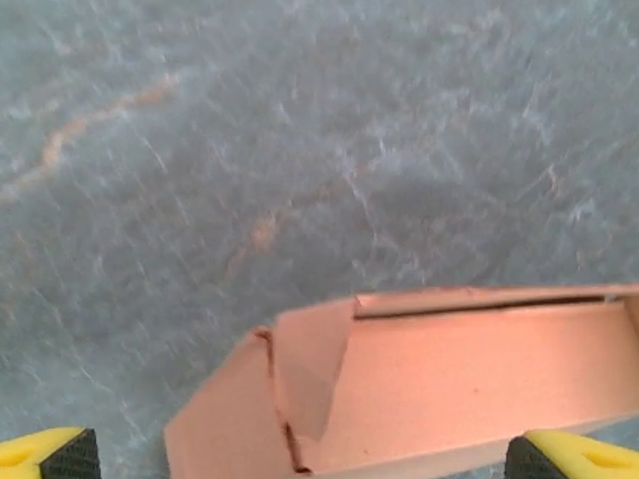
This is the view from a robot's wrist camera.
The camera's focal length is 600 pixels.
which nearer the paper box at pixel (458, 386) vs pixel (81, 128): The paper box at pixel (458, 386)
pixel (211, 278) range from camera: 11.5 inches
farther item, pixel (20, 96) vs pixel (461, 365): Pixel (20, 96)
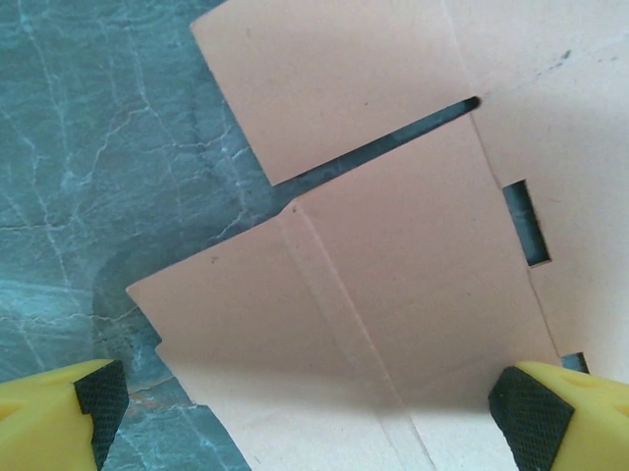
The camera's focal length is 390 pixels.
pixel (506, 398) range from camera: 3.6 inches
